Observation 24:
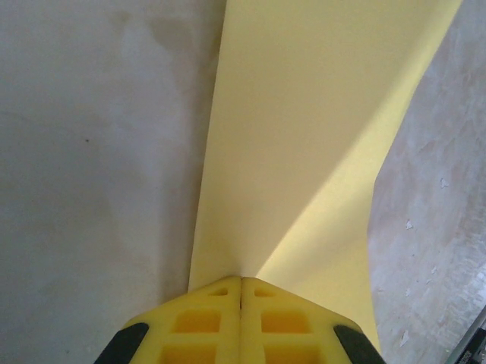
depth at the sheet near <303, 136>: 3.6 inches
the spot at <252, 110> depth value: 3.1 inches
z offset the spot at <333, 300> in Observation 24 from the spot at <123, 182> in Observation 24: 2.3 inches
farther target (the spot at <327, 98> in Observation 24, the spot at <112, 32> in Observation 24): The spot at <327, 98> in Observation 24
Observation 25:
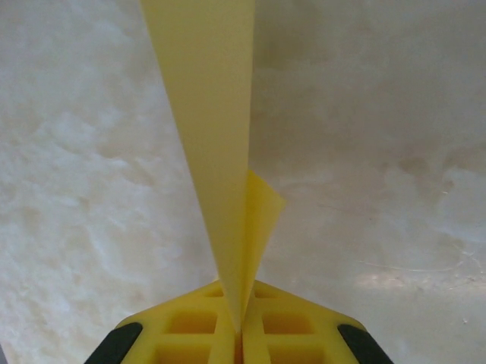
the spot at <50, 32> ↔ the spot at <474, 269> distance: 10.7 inches
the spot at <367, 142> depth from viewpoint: 5.1 inches
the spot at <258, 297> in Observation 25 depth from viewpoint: 3.2 inches
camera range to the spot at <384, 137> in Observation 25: 5.0 inches
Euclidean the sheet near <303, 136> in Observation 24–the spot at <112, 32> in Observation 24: 2.3 inches
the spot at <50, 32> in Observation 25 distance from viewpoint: 7.8 inches
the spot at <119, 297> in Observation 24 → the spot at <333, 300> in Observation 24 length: 3.5 inches
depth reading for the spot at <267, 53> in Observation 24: 3.0 inches
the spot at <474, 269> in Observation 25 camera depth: 4.9 inches
